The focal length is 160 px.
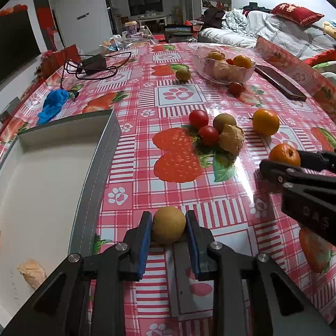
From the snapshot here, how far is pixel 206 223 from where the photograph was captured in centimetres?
11.9

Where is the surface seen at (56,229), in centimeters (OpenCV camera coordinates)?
(-10.8, 5.7, 11.8)

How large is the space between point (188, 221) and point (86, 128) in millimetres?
158

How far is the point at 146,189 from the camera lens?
140mm

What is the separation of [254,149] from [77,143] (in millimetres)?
214

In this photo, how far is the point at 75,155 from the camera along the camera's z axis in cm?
16.8

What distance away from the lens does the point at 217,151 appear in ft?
0.522

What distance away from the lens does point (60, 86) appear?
346 mm

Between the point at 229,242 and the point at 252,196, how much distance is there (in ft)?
0.156

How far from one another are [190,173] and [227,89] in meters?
0.181

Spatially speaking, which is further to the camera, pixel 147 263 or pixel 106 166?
pixel 106 166

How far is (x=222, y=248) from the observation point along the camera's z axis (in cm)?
7.0

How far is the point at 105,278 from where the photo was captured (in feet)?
0.167

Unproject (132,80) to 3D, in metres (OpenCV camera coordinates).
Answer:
(-0.071, -0.176, 0.277)

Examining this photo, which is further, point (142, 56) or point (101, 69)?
point (142, 56)

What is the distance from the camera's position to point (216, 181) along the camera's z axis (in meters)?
0.140

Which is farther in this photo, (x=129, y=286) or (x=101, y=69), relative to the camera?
(x=101, y=69)
